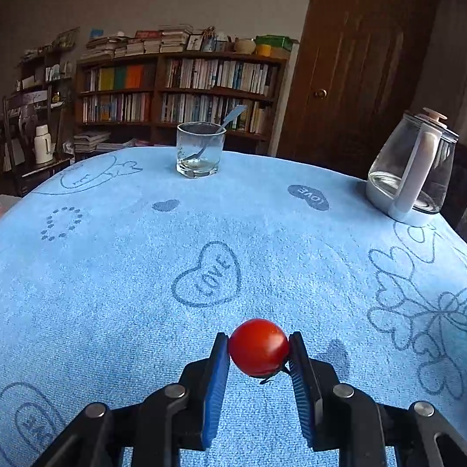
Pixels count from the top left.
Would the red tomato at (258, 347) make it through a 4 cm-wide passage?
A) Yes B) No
A)
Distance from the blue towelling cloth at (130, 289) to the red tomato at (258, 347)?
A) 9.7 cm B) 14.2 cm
B)
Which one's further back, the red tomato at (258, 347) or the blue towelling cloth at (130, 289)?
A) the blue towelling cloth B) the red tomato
A)
